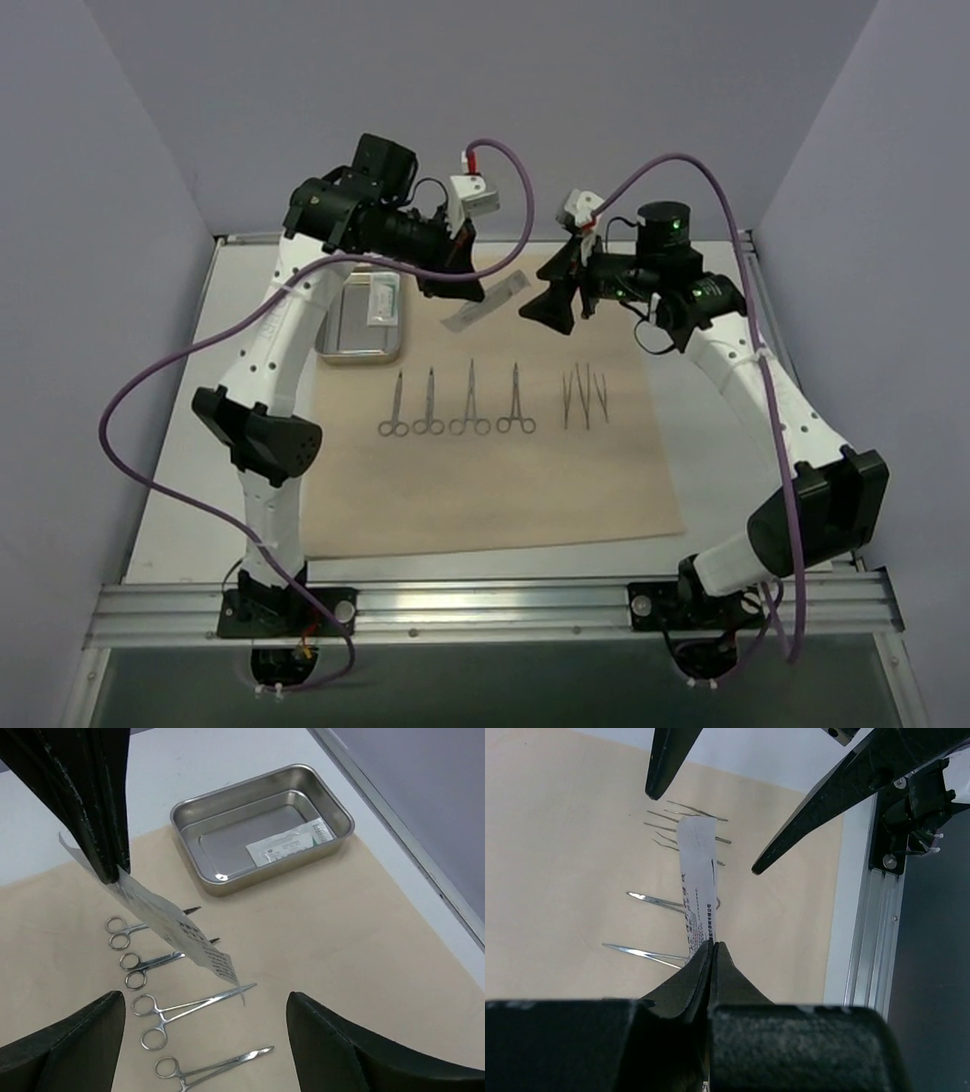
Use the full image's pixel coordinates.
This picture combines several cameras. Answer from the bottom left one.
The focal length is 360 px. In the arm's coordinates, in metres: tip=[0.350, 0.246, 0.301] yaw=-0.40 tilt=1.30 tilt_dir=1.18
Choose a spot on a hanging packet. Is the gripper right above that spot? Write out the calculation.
Hanging packet: pixel (181, 931)
Where the gripper would land: (211, 1072)
Gap right in the picture ≈ -0.006 m
Gap up in the picture ≈ 0.018 m
Picture right, in the arm's axes = (cos(yaw), sin(yaw)) = (cos(-0.40), sin(-0.40)) = (0.921, -0.389)
Picture up, in the arm's axes = (-sin(yaw), cos(yaw)) = (0.389, 0.921)
Move = gap right × picture right + gap up × picture up = -0.006 × (0.921, -0.389) + 0.018 × (0.389, 0.921) = (0.001, 0.019) m
Goal = tip + move = (0.350, 0.246) + (0.001, 0.019) = (0.351, 0.265) m
Length of the move = √(0.001² + 0.019²) = 0.019 m
Lined up (within 0.02 m)? 0.019 < 0.02, so yes
